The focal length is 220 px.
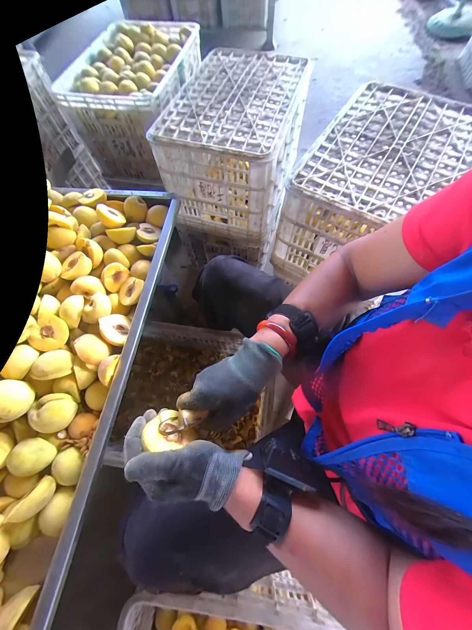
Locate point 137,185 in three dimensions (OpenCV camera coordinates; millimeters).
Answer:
(-401, -526, 914)

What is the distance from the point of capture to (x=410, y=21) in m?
1.45

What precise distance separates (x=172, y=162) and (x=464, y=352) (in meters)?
0.71

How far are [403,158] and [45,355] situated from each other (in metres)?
0.84

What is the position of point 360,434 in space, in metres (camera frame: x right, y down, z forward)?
(0.137, 0.131, 0.247)

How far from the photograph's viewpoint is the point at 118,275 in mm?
513

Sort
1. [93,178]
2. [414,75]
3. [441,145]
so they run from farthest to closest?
[414,75], [93,178], [441,145]

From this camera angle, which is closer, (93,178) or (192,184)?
(192,184)

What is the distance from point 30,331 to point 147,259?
0.28m

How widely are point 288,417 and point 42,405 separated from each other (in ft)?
2.18

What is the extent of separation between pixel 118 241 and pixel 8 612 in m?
0.65

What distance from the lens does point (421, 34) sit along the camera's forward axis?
4.918 feet

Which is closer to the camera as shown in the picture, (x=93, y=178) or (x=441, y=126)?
(x=441, y=126)

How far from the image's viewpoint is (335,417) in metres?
0.29

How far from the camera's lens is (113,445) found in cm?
61.1

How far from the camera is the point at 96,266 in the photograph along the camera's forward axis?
0.52 metres

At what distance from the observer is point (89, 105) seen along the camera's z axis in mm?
698

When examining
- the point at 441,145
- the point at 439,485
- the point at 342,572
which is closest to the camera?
the point at 439,485

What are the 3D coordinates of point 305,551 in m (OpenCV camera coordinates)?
(0.071, 0.239, 0.227)

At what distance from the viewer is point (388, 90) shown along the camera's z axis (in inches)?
23.38

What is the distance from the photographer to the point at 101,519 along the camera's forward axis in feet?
2.71

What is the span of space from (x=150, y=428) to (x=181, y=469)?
63mm

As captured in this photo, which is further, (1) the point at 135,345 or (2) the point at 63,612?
(2) the point at 63,612
